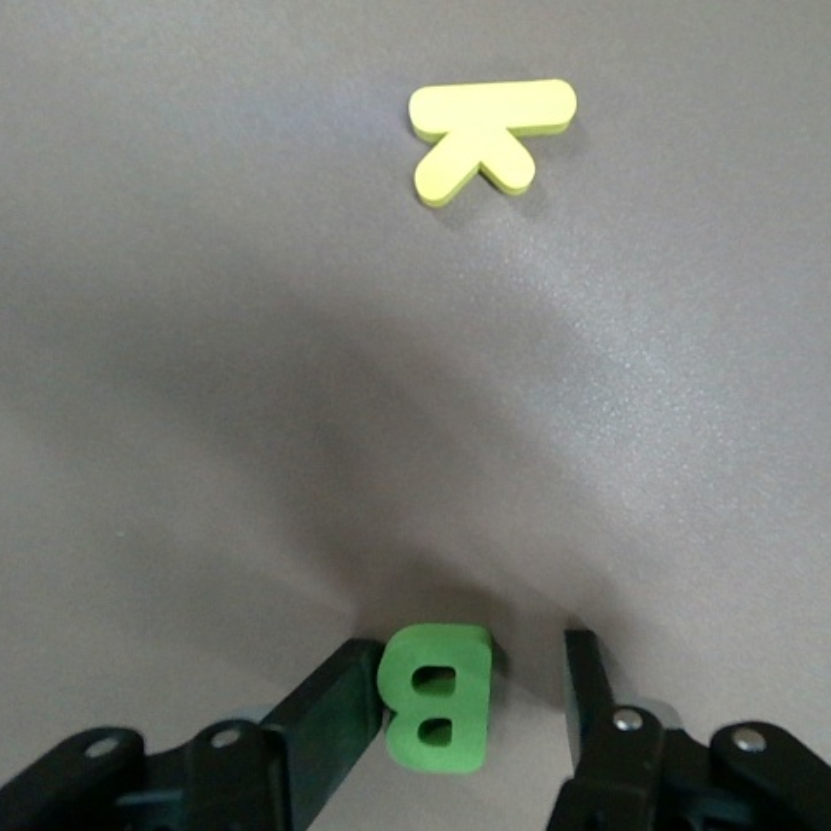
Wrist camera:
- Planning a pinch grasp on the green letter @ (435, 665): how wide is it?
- ~22 mm.
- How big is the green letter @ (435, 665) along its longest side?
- ~31 mm.
